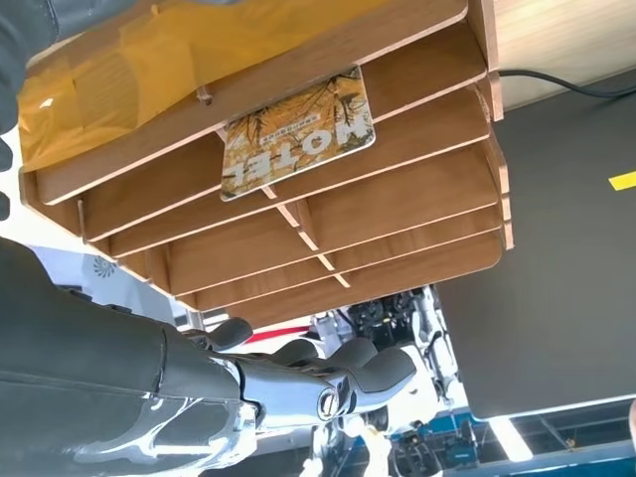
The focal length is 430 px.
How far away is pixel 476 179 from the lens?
22.4cm

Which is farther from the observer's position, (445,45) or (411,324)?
(411,324)

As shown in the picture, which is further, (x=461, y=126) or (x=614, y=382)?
(x=614, y=382)

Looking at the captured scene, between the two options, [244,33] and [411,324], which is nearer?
[244,33]

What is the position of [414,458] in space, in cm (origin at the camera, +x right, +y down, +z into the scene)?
(48.2, 110.0, 213.6)

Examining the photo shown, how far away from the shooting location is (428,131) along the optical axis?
0.620 feet

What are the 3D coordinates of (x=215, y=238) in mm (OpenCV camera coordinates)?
(-66, 0, 272)

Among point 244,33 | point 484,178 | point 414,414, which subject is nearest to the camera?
point 244,33

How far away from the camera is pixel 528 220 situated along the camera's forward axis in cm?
32.0

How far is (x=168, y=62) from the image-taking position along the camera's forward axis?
0.564 feet

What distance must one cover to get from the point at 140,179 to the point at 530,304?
0.846 ft

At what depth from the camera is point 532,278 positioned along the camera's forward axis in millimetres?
301

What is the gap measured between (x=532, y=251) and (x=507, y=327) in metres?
0.06

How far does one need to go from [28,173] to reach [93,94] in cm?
5.1

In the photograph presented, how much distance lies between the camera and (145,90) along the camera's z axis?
0.577 feet

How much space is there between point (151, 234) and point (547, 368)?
25.6 cm

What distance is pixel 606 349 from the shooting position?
0.27m

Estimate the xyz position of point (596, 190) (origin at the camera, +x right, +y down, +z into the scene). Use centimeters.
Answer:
(20.1, -3.5, 31.5)

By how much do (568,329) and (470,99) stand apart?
0.594 ft

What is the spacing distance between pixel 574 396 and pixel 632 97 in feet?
0.77

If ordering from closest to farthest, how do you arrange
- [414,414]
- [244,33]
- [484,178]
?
1. [244,33]
2. [484,178]
3. [414,414]

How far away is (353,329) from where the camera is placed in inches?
88.75

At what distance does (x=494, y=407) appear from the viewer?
10.86 inches
